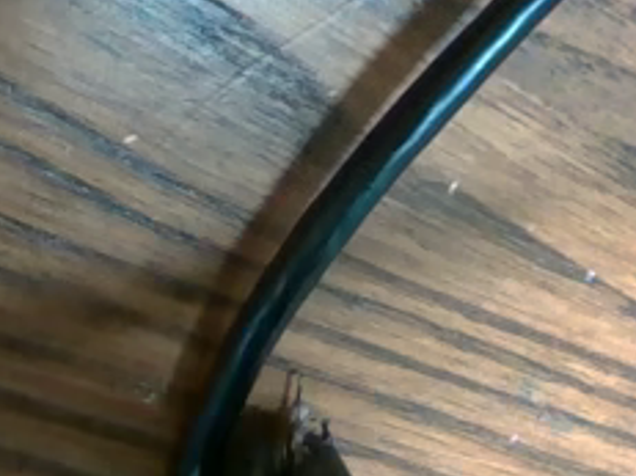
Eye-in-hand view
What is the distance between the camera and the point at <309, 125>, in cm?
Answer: 8.5 cm.
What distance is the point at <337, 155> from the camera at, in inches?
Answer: 3.5 in.
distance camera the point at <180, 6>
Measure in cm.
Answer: 7.6 cm.
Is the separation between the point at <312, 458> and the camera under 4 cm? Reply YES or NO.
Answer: NO.
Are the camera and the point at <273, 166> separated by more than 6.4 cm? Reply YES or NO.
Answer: YES.
